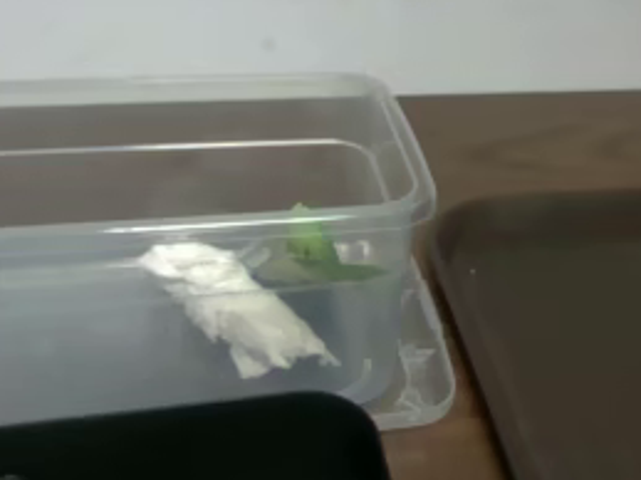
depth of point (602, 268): 0.41 meters
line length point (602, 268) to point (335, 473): 0.20 meters
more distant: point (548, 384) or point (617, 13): point (617, 13)
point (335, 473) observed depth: 0.29 meters
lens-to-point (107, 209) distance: 0.40 meters
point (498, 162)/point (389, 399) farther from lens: point (498, 162)
